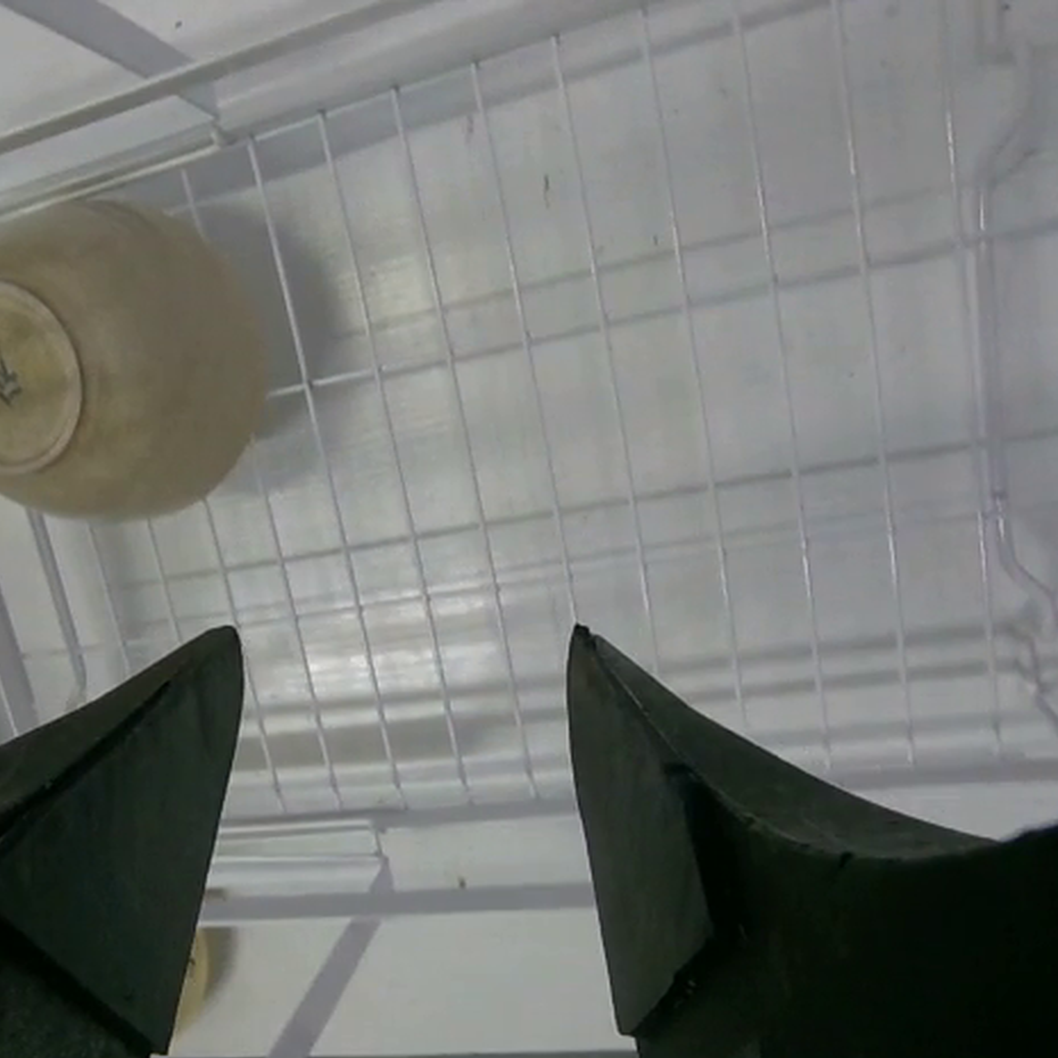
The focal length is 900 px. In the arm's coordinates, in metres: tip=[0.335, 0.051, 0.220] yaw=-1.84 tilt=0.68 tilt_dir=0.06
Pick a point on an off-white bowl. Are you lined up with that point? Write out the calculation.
Off-white bowl: at (92, 342)
Where the gripper would land if lowered straight down: (565, 464)
Gap right in the image ≈ -0.129 m
Gap up in the image ≈ 0.050 m
Image right, in the arm's axes = (cos(yaw), sin(yaw)) = (cos(-1.84), sin(-1.84)) = (-0.266, -0.964)
Image up, in the arm's axes = (-sin(yaw), cos(yaw)) = (0.964, -0.266)
Move = gap right × image right + gap up × image up = -0.129 × (-0.266, -0.964) + 0.050 × (0.964, -0.266) = (0.083, 0.111) m
Goal = tip + move = (0.335, 0.051) + (0.083, 0.111) = (0.418, 0.162) m
Distance to move = √(0.083² + 0.111²) = 0.139 m
Lined up (within 0.02 m)? 0.139 ≥ 0.02, so no
